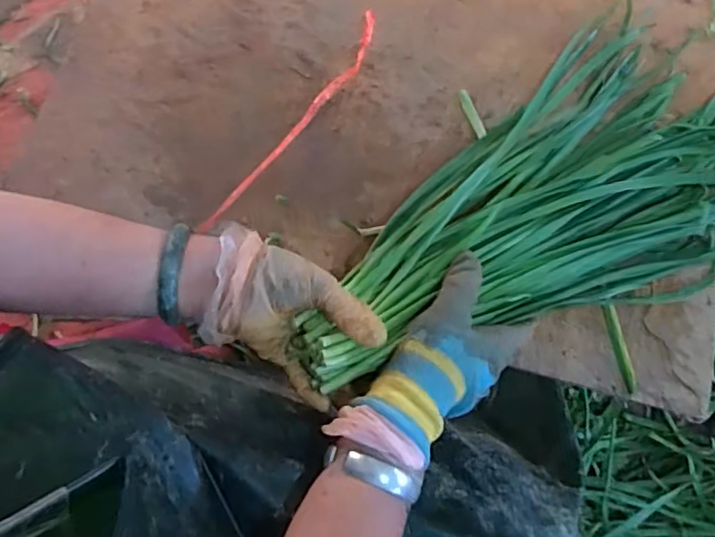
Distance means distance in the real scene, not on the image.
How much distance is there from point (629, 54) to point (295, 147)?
1.047 feet

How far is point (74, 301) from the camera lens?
38.0 cm

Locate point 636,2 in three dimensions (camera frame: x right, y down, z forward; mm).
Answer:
(264, -252, 559)

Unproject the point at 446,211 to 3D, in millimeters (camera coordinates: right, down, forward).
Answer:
(67, -44, 460)

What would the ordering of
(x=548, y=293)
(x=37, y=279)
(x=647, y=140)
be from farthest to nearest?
(x=647, y=140), (x=548, y=293), (x=37, y=279)

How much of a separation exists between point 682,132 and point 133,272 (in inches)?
17.99

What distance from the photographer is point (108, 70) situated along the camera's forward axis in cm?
57.1

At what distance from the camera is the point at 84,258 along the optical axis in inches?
14.59

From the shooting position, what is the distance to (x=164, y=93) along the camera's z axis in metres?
0.564

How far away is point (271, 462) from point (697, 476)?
0.630 m

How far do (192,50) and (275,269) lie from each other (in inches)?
11.59

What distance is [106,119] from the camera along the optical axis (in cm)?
56.2

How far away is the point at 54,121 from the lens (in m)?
0.563

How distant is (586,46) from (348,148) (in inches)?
9.54

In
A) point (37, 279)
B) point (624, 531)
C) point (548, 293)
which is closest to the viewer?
point (37, 279)

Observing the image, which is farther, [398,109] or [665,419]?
[665,419]

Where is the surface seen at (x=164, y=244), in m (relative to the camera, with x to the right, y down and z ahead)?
(-0.122, -0.016, 0.385)

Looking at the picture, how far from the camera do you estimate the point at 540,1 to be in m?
0.571

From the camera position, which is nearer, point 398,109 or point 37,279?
point 37,279

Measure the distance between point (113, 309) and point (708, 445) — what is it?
748mm

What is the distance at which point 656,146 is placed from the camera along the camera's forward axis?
0.513 meters

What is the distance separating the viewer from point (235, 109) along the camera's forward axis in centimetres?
55.7

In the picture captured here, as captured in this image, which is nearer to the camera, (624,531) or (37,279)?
(37,279)
